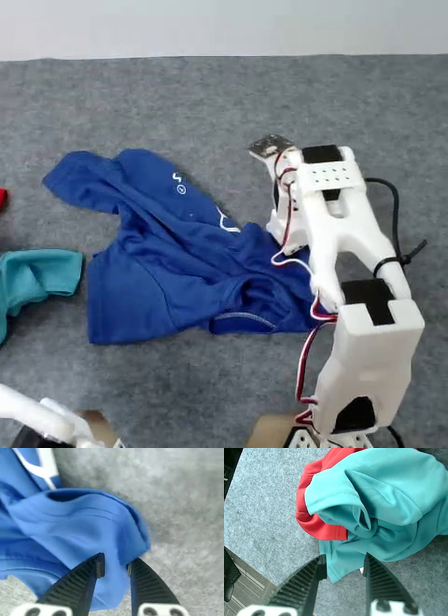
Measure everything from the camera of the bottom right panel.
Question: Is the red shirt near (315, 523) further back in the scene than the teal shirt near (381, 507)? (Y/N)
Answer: Y

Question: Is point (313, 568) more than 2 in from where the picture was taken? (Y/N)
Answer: Y

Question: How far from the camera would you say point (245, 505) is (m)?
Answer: 0.333 m

